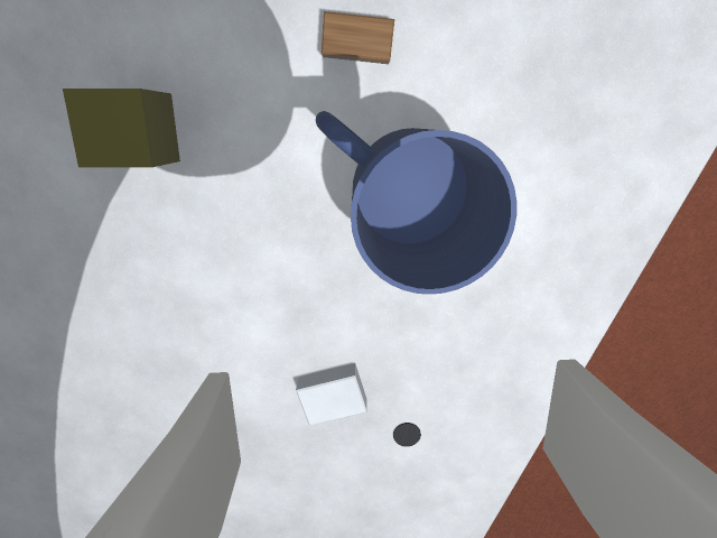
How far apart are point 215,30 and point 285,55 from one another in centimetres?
4.6

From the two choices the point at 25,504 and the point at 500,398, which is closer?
the point at 500,398

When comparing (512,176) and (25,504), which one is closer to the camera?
(512,176)

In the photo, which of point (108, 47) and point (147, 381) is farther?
point (147, 381)

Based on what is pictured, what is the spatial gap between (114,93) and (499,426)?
0.377 m

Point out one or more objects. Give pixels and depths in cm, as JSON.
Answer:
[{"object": "cube", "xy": [122, 128], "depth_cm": 25.4}, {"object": "block", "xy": [356, 37], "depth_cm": 26.2}, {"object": "mug", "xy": [427, 205], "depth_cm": 31.0}, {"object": "coin", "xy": [407, 434], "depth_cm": 37.6}]

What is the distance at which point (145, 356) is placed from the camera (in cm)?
35.3

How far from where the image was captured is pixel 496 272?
0.331m

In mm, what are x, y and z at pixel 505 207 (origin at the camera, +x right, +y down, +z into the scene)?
(77, -32, 225)

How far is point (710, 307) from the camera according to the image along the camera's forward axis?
1.355 meters

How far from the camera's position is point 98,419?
372mm

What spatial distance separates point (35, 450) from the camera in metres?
0.382

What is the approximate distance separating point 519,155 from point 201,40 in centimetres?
22.6

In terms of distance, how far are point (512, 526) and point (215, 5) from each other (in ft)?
6.263

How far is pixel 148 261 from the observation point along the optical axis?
32.7cm

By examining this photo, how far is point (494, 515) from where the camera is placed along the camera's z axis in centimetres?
40.8

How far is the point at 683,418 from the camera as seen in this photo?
1488mm

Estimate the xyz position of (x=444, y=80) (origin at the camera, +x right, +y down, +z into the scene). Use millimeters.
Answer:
(57, -126, 287)
